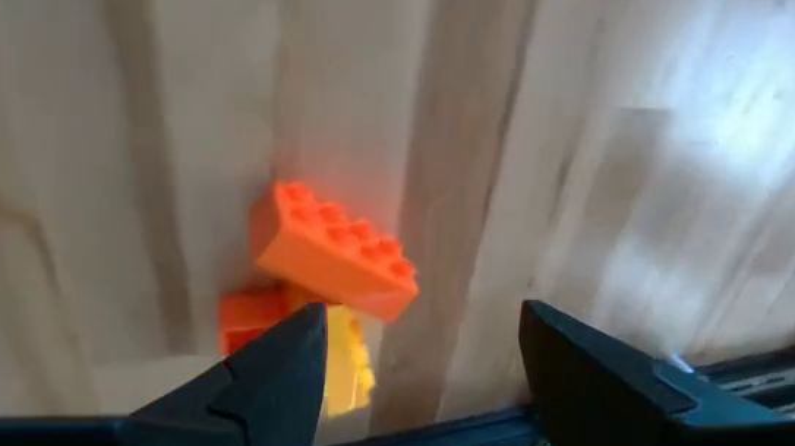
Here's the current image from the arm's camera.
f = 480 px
How far is the fingertip position from the orange block at pixel (x=324, y=250)?
a) 5.2 inches
b) 11.1 inches
c) 2.4 inches
c) 2.4 inches
